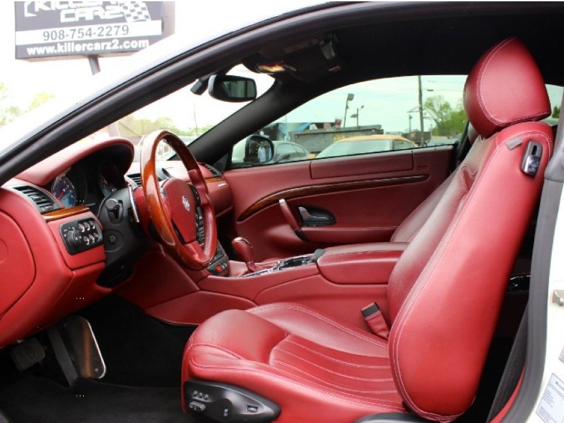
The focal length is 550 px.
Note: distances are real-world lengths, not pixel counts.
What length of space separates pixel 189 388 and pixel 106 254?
2.18ft

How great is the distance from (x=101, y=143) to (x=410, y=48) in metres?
1.55

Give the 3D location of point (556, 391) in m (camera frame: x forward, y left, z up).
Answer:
(1.01, -0.51, -0.33)

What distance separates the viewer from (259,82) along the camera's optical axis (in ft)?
9.61

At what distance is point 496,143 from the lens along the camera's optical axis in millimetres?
1269

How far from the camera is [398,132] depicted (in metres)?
3.20

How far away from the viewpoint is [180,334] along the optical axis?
7.72 ft

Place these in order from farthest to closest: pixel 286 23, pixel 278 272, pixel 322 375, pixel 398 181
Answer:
pixel 398 181
pixel 278 272
pixel 322 375
pixel 286 23

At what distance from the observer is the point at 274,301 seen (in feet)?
7.58

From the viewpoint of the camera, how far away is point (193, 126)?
3.22m

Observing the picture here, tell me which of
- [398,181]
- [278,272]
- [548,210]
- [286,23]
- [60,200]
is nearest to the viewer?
[548,210]

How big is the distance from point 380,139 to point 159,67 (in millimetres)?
2083

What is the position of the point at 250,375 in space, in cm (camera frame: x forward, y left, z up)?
(145, 8, -43)

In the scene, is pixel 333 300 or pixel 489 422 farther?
pixel 333 300

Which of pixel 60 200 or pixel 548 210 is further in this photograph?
pixel 60 200

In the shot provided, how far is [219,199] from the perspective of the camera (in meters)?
3.09

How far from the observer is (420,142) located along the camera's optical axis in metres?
3.20

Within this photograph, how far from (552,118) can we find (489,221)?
0.73 m

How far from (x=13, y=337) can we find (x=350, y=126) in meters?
2.14

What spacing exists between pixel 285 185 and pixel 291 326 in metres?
1.54

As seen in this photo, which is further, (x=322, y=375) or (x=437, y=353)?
(x=322, y=375)

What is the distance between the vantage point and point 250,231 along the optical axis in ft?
11.1

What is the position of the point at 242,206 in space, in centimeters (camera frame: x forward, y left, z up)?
(336, 24, 3)
